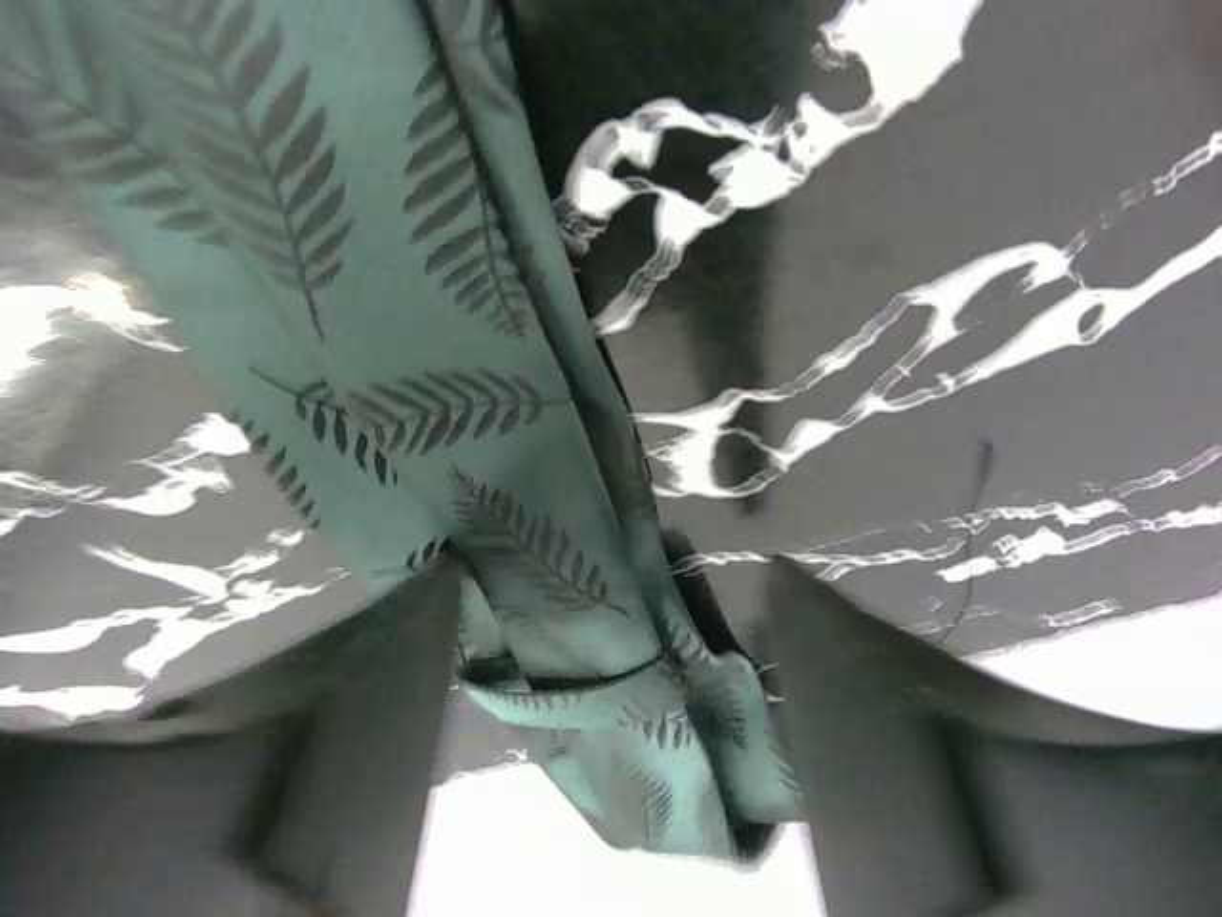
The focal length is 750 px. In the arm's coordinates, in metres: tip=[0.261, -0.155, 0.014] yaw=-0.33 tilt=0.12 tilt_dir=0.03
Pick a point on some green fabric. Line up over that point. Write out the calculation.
Green fabric: at (312, 180)
Going straight down, the gripper lands at: (609, 564)
Offset right in the image: about -0.033 m
Offset up in the image: about 0.082 m
Image right, in the arm's axes = (cos(yaw), sin(yaw)) = (cos(-0.33), sin(-0.33)) = (0.946, -0.324)
Image up, in the arm's axes = (-sin(yaw), cos(yaw)) = (0.324, 0.946)
Move = offset right * image right + offset up * image up = -0.033 * (0.946, -0.324) + 0.082 * (0.324, 0.946) = (-0.005, 0.088) m
Target = tip + move = (0.261, -0.155) + (-0.005, 0.088) = (0.256, -0.067) m
Distance to move = sqrt((-0.005)^2 + 0.088^2) = 0.088 m
Lined up to begin with (within 0.02 m)? 0.088 >= 0.02, so no
